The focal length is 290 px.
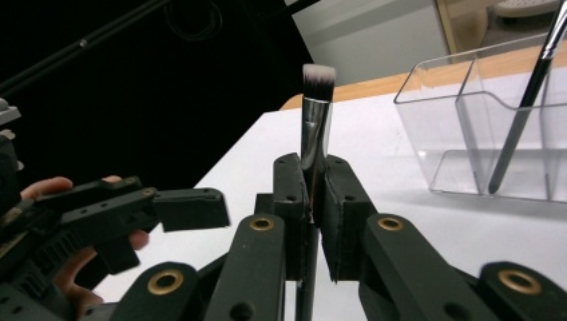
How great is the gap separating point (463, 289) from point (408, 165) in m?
0.276

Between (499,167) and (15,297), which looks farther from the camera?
(499,167)

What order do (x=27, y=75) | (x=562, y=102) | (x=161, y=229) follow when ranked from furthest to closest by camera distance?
(x=27, y=75) → (x=161, y=229) → (x=562, y=102)

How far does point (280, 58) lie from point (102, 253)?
1.503 metres

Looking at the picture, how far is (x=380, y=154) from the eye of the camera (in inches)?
13.50

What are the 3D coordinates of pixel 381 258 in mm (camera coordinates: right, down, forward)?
(22, 21, 63)

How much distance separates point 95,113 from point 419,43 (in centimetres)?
142.4

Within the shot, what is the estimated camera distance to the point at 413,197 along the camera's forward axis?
271 millimetres

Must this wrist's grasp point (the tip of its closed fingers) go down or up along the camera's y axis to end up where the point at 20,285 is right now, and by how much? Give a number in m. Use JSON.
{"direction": "down", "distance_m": 0.048}

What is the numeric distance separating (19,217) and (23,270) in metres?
0.035

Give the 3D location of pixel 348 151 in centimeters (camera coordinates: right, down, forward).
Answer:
(8.7, -1.2, 38.2)

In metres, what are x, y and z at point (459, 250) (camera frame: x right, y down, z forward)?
(0.131, 0.066, 0.213)

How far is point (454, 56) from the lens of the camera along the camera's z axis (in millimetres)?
226

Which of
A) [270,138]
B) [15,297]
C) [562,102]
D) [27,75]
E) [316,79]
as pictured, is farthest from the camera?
[27,75]

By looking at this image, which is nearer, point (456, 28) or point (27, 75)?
point (27, 75)

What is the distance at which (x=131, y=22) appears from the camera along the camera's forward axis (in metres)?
1.171

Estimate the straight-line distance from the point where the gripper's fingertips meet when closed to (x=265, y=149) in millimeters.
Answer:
408

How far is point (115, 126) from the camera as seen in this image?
3.759ft

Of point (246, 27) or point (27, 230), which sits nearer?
point (27, 230)

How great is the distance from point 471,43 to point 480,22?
21.6 cm

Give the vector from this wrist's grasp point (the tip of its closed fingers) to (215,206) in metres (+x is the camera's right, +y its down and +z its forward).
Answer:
(-0.046, 0.017, 0.049)

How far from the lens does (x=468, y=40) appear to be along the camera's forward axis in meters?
1.414

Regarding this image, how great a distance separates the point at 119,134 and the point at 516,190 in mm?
1259

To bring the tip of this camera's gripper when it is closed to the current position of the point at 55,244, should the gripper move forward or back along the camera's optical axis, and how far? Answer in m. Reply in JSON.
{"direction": "forward", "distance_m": 0.035}

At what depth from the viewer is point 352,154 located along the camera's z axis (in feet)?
1.221

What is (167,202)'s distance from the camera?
0.158 metres

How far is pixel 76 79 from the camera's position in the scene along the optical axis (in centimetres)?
105.2
